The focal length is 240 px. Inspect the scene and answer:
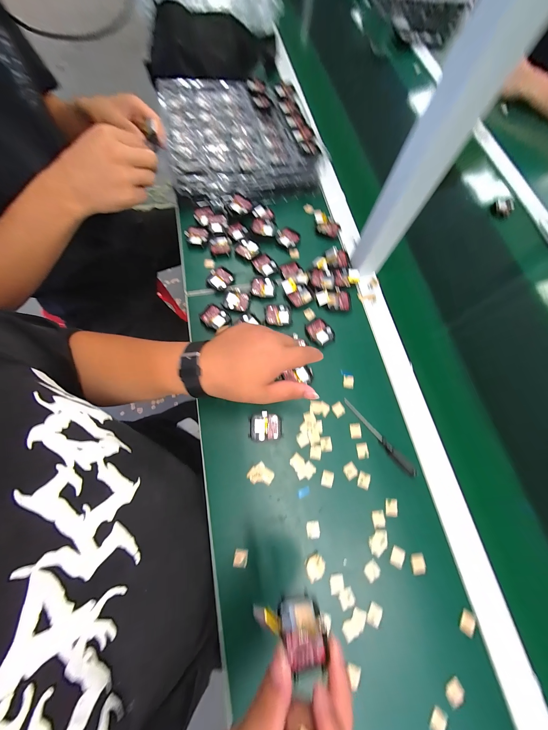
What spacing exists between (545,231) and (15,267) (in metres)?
0.97

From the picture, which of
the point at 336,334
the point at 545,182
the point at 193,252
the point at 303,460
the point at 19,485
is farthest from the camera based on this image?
the point at 545,182

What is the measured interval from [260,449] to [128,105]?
1.939ft

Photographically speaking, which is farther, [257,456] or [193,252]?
[193,252]

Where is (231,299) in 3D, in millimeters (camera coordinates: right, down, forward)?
(-71, -109, 405)

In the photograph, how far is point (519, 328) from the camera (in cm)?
66.1

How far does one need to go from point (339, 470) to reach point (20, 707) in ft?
1.01

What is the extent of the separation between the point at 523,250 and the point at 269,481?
2.481ft

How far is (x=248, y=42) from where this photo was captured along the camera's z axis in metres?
0.56

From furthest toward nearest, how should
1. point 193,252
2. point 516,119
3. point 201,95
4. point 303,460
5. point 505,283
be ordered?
point 516,119
point 505,283
point 201,95
point 193,252
point 303,460

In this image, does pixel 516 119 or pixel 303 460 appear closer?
pixel 303 460

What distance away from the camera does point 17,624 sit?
13.7cm

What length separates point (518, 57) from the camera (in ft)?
0.66

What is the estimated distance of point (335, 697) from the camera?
169mm

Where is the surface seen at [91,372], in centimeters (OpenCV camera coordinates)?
(-21.7, 0.9, 29.0)

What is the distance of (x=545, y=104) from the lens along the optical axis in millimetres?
633

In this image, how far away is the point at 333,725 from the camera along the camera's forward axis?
0.16 meters

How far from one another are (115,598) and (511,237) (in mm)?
900

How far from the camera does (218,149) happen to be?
1.469 feet

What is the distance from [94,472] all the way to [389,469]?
0.34 metres

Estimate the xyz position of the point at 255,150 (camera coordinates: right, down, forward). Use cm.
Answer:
(-3.4, -39.9, 45.3)

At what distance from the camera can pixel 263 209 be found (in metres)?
0.47

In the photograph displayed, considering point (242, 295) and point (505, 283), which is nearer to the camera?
point (242, 295)
